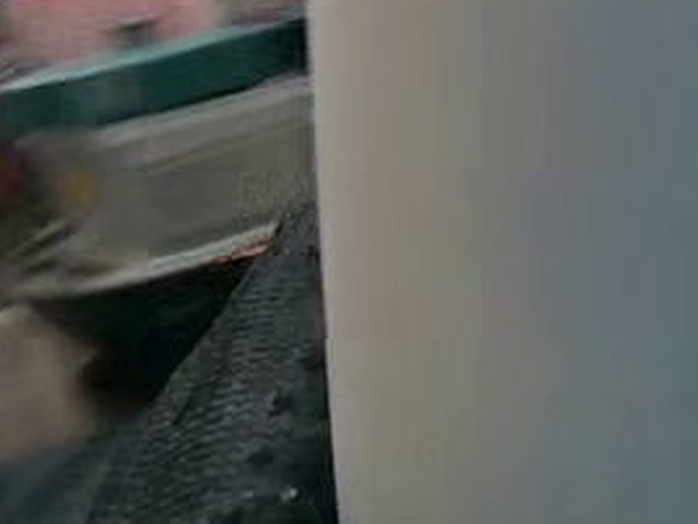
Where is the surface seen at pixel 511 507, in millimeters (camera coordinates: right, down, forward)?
(9, 13, 57)

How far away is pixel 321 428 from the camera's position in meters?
0.065

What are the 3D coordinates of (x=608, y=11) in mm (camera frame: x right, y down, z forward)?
(14, -13, 53)

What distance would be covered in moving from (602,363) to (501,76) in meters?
0.016

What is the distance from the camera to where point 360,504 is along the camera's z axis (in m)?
0.063

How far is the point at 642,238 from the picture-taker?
5.3 cm

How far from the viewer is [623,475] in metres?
0.056

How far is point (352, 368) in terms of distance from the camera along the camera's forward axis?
62 millimetres

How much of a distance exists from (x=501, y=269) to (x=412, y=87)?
0.43 inches

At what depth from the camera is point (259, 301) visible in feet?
0.236

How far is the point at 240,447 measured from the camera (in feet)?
0.210

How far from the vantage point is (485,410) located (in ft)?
0.187

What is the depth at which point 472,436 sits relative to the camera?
5.7 cm

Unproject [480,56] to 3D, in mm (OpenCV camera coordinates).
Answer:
(7, -11, 55)

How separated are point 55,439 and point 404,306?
2.951ft
